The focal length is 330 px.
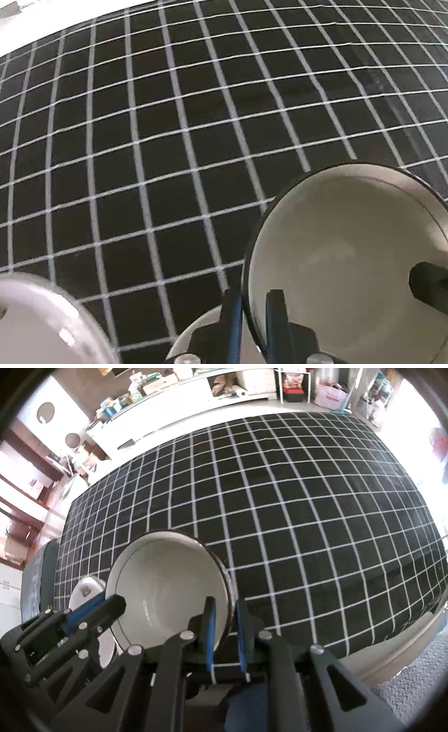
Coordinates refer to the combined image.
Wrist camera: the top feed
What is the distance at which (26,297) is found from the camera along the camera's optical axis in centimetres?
22.2

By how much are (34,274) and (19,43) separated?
134.4 centimetres

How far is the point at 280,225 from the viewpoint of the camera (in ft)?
0.436

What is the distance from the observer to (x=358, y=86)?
358mm

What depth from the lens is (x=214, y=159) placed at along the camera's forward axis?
31.5 centimetres

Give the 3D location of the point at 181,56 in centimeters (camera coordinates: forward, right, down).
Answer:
(38.4, -5.5, -15.6)

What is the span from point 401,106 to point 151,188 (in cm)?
29.7

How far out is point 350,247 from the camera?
0.135 metres

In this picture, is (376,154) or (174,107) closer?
(376,154)

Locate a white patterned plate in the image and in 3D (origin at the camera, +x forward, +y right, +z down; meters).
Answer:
[29,356], at (0.214, -0.170, 0.142)

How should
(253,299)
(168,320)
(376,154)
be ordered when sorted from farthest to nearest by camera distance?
(376,154) → (168,320) → (253,299)

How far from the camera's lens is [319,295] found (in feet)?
0.428

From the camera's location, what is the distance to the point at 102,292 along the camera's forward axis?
26.0 cm

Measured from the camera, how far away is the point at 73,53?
0.404m

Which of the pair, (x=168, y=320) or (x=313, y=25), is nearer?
(x=168, y=320)

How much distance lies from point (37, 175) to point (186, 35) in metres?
0.253

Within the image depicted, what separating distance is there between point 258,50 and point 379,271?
0.327m

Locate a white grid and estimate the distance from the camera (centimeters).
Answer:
(195, 119), 33.8 centimeters

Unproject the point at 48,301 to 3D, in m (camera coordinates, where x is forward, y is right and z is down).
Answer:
(0.221, -0.142, 0.091)
